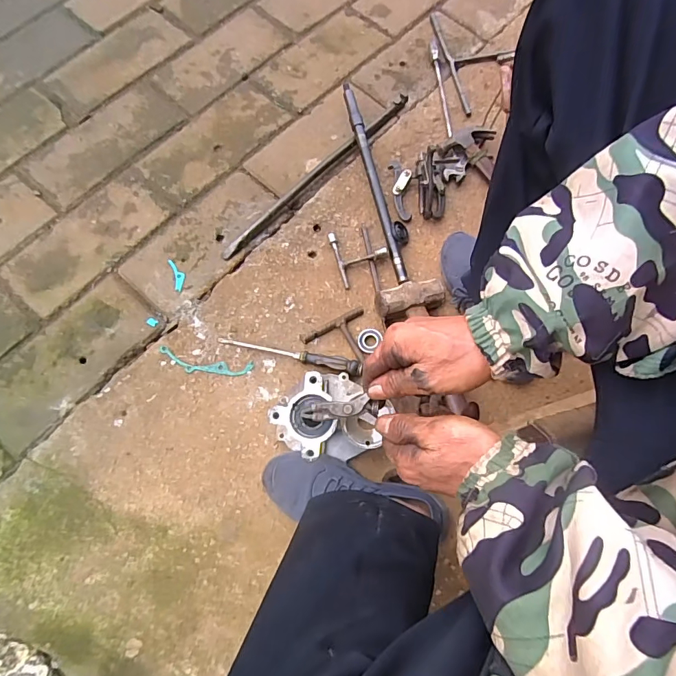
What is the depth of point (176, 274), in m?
0.720
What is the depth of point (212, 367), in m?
0.673
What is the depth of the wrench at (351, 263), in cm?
74.0
